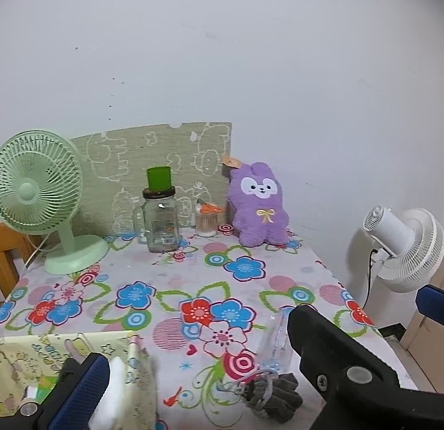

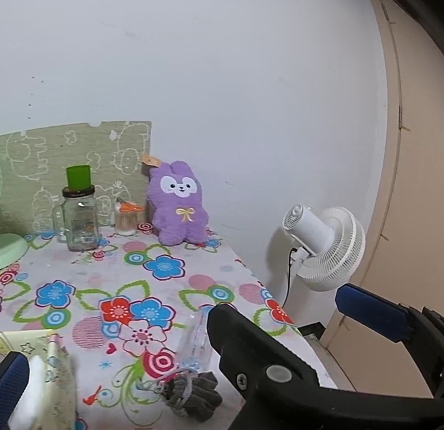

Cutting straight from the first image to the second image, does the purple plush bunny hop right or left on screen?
left
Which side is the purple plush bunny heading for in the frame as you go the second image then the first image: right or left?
right
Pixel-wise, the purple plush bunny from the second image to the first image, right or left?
right
